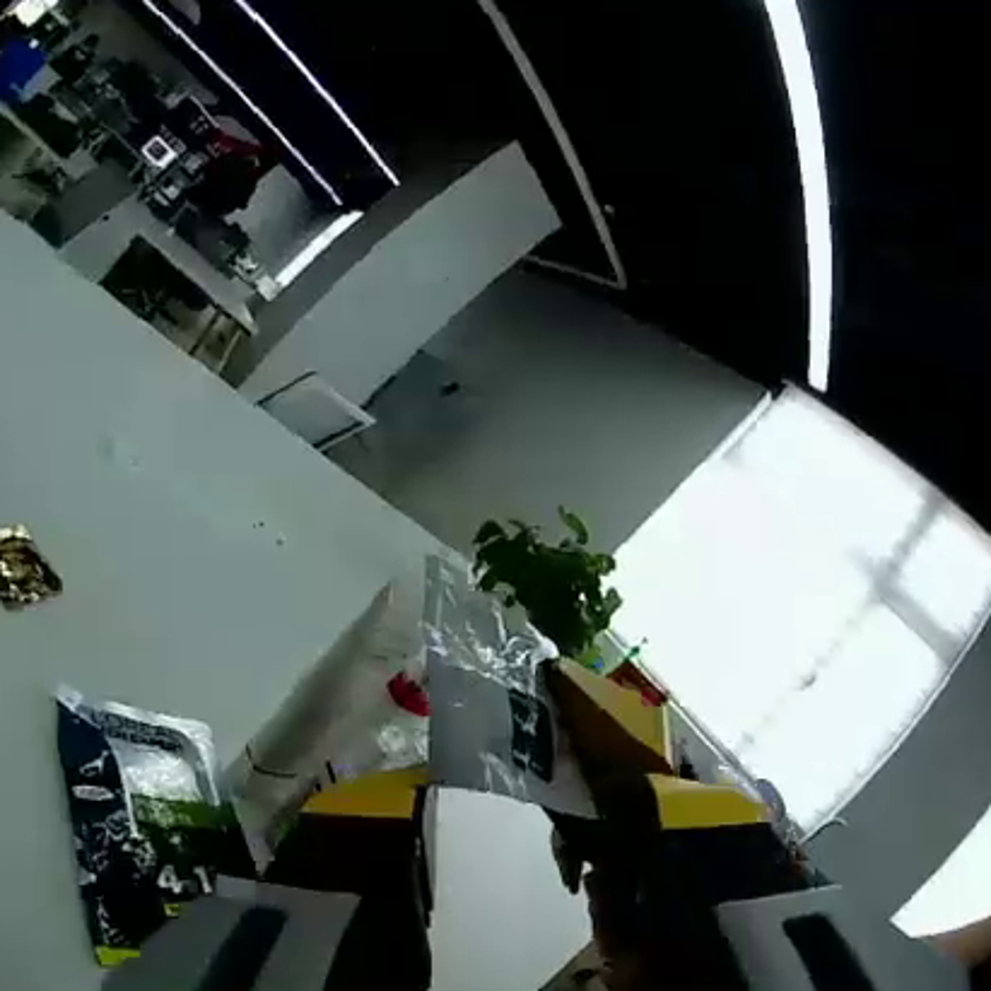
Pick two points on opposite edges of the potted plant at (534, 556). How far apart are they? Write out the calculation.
True size ≈ 34.1 cm
Edge pixels: (492, 522), (608, 616)
Apparent size = √((608 − 492)² + (616 − 522)²) = 149 px
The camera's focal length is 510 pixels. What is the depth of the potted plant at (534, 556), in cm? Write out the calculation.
Distance from the camera = focal length × true size / apparent size = 510 × 34.1 / 149 = 116.7 cm
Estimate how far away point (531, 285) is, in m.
3.78
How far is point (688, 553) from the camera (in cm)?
266.1
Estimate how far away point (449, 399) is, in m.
3.55
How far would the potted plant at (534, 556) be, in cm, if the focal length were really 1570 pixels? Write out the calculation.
Distance from the camera = focal length × true size / apparent size = 1570 × 34.1 / 149 = 359.3 cm
